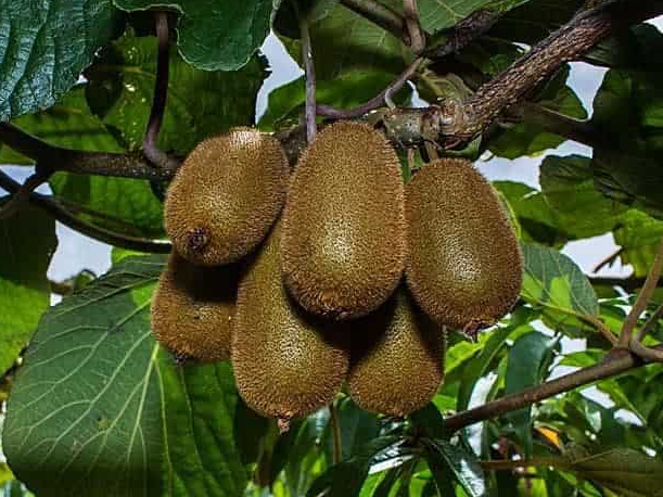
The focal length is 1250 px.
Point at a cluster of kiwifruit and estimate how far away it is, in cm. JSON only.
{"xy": [328, 268], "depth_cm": 38.5}
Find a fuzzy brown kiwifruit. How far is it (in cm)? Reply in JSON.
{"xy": [283, 344], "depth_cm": 41.0}
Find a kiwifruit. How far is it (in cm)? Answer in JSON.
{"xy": [344, 224], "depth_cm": 38.9}
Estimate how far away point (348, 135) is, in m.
0.41
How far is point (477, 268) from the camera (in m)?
0.40
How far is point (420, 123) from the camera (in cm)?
42.3
